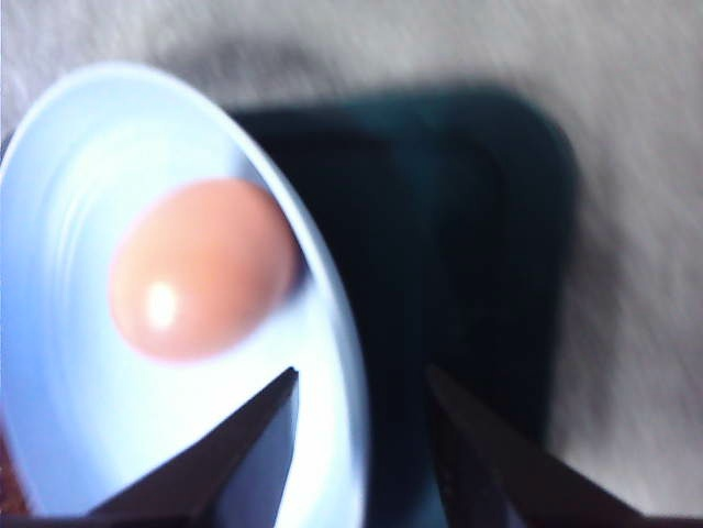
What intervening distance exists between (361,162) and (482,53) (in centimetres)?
3.8

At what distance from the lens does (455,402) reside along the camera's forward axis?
0.102 m

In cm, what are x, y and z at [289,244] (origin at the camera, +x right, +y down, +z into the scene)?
(-1.8, -0.5, 12.5)

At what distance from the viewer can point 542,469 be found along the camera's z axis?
7.7 cm

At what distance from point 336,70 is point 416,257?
54mm

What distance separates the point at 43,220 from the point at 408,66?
0.161m

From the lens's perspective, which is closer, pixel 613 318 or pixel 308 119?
pixel 613 318

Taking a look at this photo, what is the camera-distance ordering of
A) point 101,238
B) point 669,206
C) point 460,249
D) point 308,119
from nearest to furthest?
point 669,206 → point 460,249 → point 308,119 → point 101,238

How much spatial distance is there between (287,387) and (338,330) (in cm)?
1.8

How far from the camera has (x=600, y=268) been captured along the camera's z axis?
4.00 inches

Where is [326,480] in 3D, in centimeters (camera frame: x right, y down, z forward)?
(-1.0, 6.4, 14.7)

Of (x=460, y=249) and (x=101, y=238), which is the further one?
(x=101, y=238)

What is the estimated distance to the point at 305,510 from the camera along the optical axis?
156 mm

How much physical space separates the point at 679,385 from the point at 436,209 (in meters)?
0.061

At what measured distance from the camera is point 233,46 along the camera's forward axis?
15.1 cm

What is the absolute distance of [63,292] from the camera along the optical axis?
0.690ft

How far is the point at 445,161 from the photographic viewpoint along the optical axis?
11.4 centimetres

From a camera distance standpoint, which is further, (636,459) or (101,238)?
(101,238)

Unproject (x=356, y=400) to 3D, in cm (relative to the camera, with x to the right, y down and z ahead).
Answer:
(-0.1, 3.4, 12.2)

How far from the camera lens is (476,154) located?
10.9 cm

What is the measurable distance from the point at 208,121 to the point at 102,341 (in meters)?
0.119

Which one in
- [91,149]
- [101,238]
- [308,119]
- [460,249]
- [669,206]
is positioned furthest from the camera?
[101,238]

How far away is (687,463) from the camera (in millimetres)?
98
